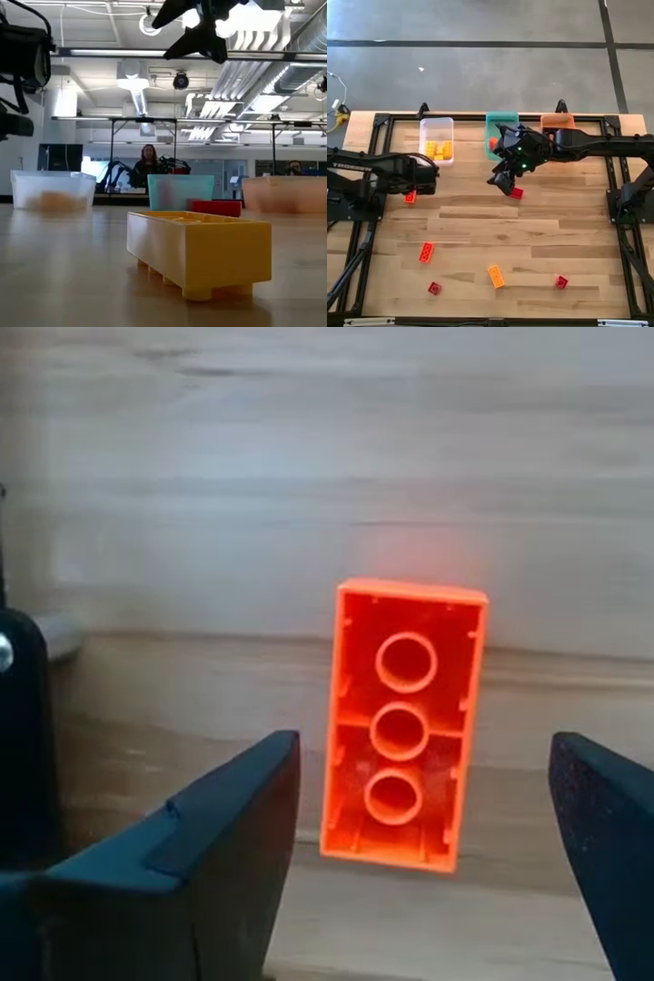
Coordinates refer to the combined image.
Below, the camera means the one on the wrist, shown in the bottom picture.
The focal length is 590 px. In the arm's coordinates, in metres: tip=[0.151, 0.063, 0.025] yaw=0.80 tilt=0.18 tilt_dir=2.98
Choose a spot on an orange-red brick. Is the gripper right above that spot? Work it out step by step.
Orange-red brick: pixel (406, 719)
Spot straight below the gripper: (437, 723)
Offset right in the picture ~ -0.007 m
Offset up in the picture ~ 0.000 m
Picture right, in the arm's axes = (cos(yaw), sin(yaw)) = (cos(0.80), sin(0.80)) = (0.697, 0.717)
Picture up, in the arm's axes = (-sin(yaw), cos(yaw)) = (-0.717, 0.697)
Move = offset right * picture right + offset up * picture up = -0.007 * (0.697, 0.717) + 0.000 * (-0.717, 0.697) = (-0.005, -0.005) m
New position = tip + move = (0.151, 0.063) + (-0.005, -0.005) = (0.146, 0.058) m
Distance to move = sqrt((-0.005)**2 + (-0.005)**2) = 0.007 m
Lined up (within 0.02 m)? 0.007 < 0.02, so yes
